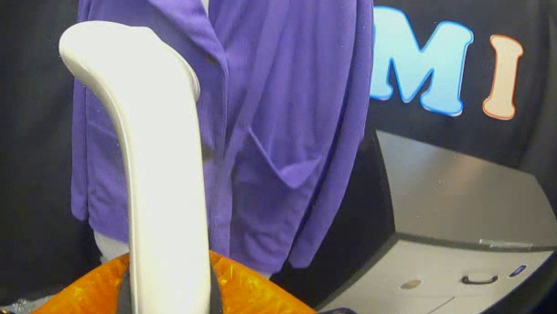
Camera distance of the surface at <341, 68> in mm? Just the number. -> 306
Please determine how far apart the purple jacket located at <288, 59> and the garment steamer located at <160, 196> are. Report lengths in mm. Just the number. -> 235
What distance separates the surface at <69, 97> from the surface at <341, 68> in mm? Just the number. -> 868
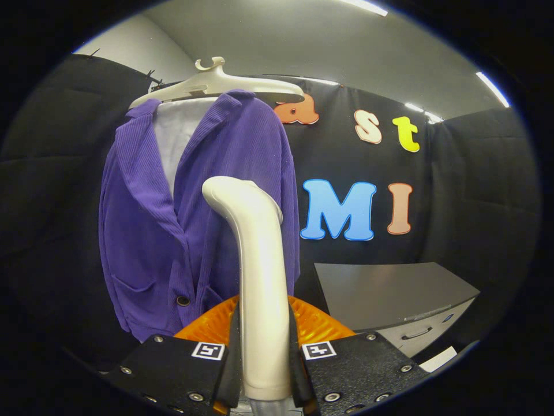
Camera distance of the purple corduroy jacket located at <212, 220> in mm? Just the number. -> 234
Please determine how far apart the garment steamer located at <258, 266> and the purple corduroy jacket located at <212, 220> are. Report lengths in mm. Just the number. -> 143
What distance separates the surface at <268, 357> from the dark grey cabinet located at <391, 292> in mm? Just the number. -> 422
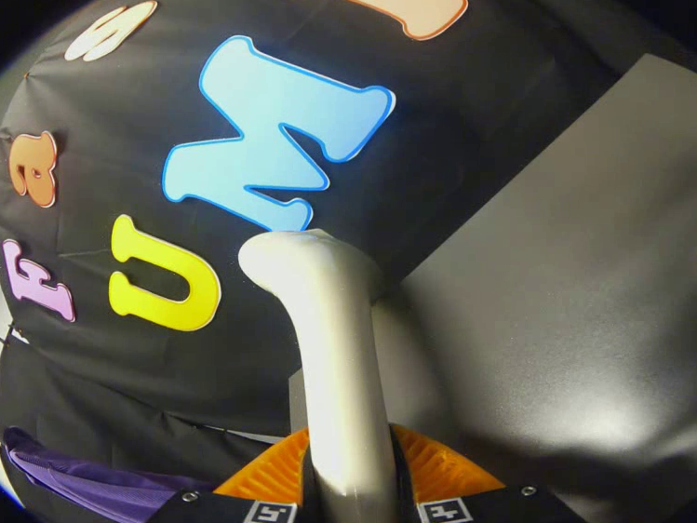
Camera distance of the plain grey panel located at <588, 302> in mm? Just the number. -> 109
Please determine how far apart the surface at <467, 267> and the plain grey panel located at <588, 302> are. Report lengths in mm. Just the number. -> 82
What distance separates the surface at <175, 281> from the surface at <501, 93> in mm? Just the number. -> 737
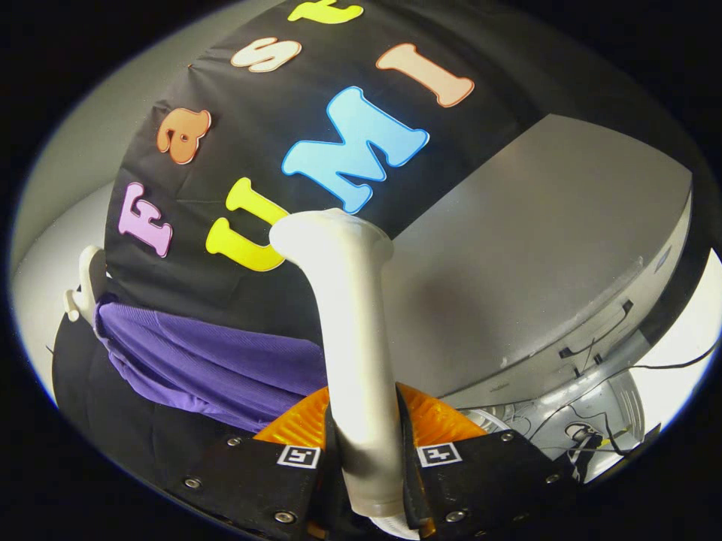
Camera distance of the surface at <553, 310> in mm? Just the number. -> 175
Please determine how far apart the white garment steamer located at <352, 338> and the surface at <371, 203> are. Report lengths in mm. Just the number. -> 627
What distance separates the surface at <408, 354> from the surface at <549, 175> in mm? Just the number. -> 340
